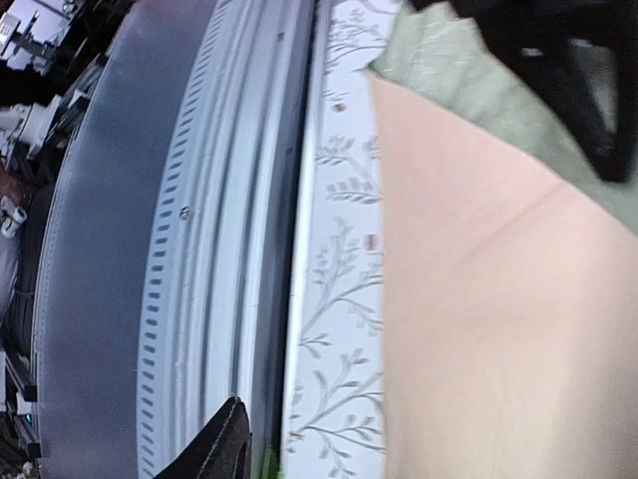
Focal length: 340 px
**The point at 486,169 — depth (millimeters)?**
Around 138 mm.

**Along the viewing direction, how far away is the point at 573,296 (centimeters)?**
Around 11.0 cm.

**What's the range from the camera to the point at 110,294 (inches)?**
Around 11.3 in.

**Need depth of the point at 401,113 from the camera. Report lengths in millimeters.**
Around 164 mm.

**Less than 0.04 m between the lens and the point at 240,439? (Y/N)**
N.

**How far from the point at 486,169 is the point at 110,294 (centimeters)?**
Around 33.0 cm.

